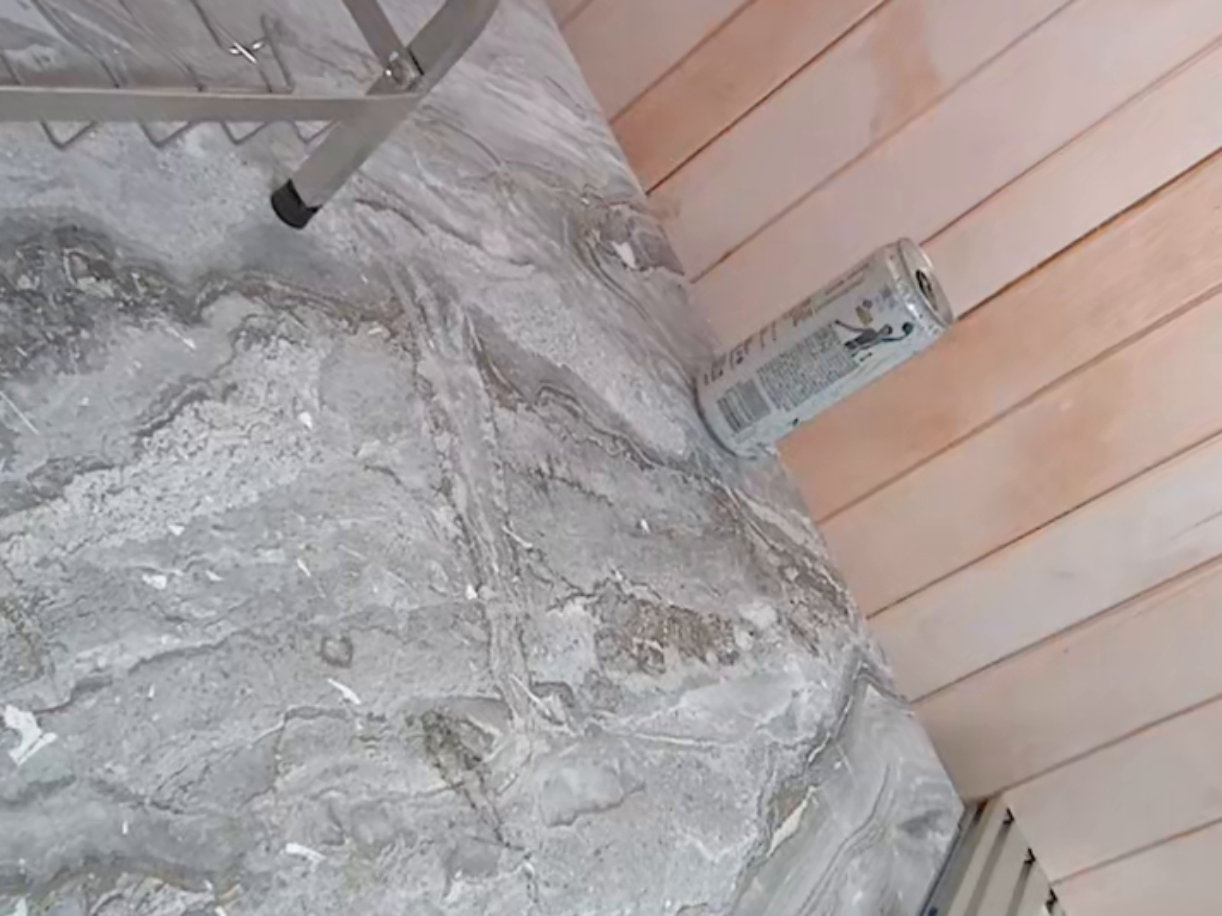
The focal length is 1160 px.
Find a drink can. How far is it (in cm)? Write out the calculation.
Pixel: (825, 344)
Edge pixels: (708, 429), (935, 277)
Apparent size = sqrt((935 - 708)^2 + (429 - 277)^2) = 273 px
True size: about 15.3 cm
Depth = focal length * true size / apparent size = 1160 * 15.3 / 273 = 65.0 cm
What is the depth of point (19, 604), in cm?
30.5
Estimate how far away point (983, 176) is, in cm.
73.8
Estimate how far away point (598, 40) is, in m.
0.813
